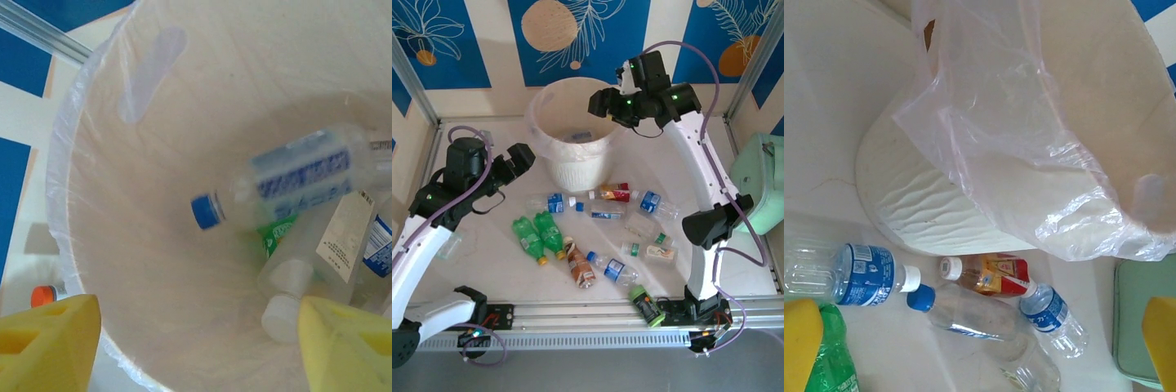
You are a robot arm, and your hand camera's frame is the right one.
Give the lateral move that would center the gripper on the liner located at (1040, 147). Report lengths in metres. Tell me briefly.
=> Should be 0.033 m right.
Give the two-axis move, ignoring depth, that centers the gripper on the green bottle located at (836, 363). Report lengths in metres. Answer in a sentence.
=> You'd go 0.129 m left and 0.192 m down.
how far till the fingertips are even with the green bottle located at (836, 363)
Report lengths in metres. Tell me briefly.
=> 0.125 m or so.
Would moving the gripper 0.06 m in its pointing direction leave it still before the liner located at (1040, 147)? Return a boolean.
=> True
